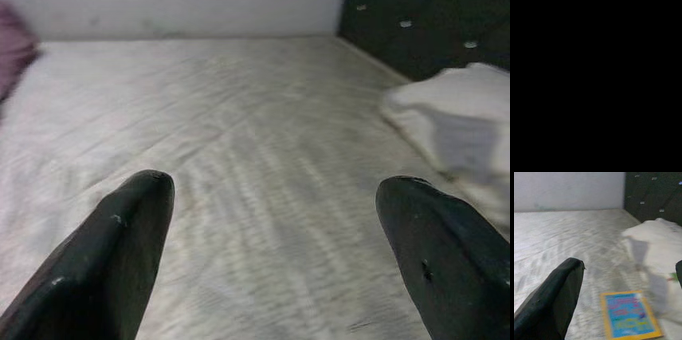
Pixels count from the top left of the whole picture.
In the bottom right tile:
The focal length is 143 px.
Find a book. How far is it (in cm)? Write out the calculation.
Location: (629, 319)
Edges: (604, 319), (651, 312)
Size in pixels = √((651 - 604)² + (319 - 312)²) = 48 px
Physical size ≈ 15.7 cm
Depth = focal length · physical size / size in pixels = 143 · 15.7 / 48 = 46.8 cm
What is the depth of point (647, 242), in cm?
61.5
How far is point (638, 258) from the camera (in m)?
0.62
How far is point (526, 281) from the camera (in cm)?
56.5
